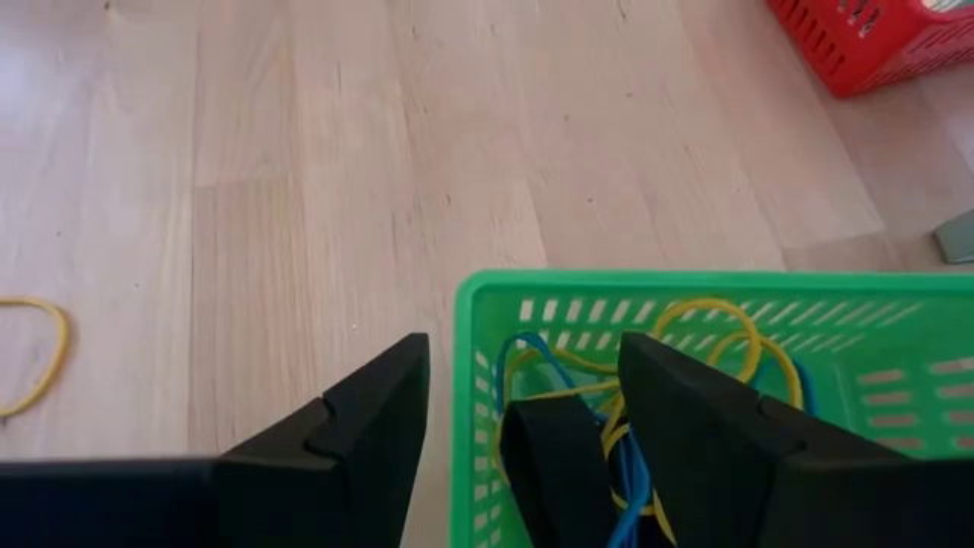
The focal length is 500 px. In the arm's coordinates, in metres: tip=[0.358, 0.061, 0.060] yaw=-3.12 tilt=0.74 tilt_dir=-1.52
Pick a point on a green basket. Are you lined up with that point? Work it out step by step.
Green basket: at (487, 305)
Going straight down, the gripper lands at: (522, 399)
Offset right in the picture ≈ -0.011 m
Offset up in the picture ≈ 0.019 m
Picture right, in the arm's axes = (cos(yaw), sin(yaw)) = (cos(-3.12), sin(-3.12)) = (-1.000, -0.022)
Picture up, in the arm's axes = (-sin(yaw), cos(yaw)) = (0.022, -1.000)
Move = offset right * picture right + offset up * picture up = -0.011 * (-1.000, -0.022) + 0.019 * (0.022, -1.000) = (0.011, -0.019) m
Goal = tip + move = (0.358, 0.061) + (0.011, -0.019) = (0.369, 0.042) m
Length of the move = sqrt(0.011^2 + (-0.019)^2) = 0.022 m
Lined up (within 0.02 m)? 0.022 >= 0.02, so no
